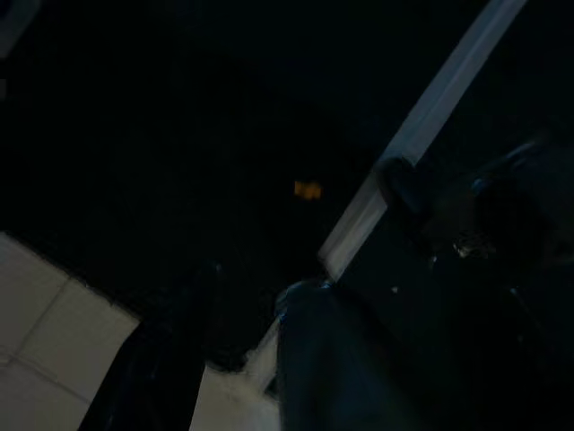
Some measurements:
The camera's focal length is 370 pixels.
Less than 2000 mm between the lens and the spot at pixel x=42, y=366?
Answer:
Yes
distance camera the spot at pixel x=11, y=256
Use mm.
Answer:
653 mm
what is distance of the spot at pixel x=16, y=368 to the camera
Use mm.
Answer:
710 mm
